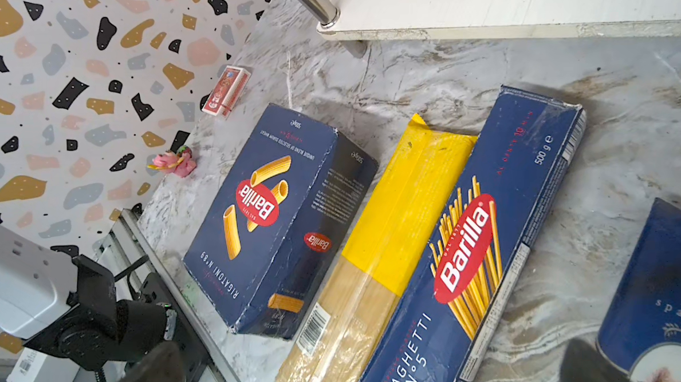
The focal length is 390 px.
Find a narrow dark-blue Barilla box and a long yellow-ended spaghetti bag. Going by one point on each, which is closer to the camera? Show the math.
Narrow dark-blue Barilla box: at (424, 365), depth ≈ 26.9 cm
Long yellow-ended spaghetti bag: at (340, 334), depth ≈ 33.2 cm
Comparison: 26.9 < 33.2
Closer: narrow dark-blue Barilla box
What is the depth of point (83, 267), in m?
0.44
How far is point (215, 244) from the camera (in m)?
0.41
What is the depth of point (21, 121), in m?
0.60
